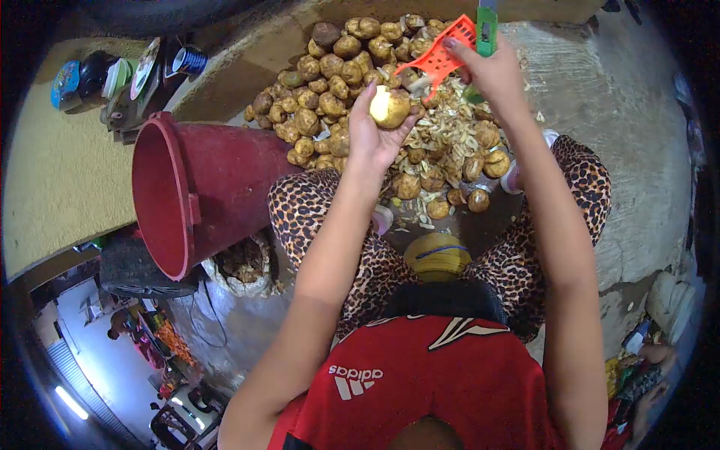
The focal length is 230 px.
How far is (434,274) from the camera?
0.461 m

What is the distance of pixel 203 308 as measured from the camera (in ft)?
4.507

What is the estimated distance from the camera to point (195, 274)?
1.098m

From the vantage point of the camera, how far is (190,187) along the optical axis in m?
0.374

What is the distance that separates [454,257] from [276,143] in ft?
2.118

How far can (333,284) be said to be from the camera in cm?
30.7

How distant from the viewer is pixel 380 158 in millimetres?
292

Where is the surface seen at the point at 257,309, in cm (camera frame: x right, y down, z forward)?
(-56.0, 47.6, 114.0)

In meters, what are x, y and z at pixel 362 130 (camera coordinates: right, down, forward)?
(0.005, -0.116, 0.274)

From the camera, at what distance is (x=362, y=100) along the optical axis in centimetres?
27.0

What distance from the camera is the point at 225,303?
4.098ft

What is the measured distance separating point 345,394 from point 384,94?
34.3 cm

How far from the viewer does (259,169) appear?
1.933ft

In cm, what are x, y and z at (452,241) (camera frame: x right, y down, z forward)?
(30.1, 5.6, 70.0)

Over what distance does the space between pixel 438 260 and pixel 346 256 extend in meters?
0.273

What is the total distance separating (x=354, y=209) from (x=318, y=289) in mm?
118
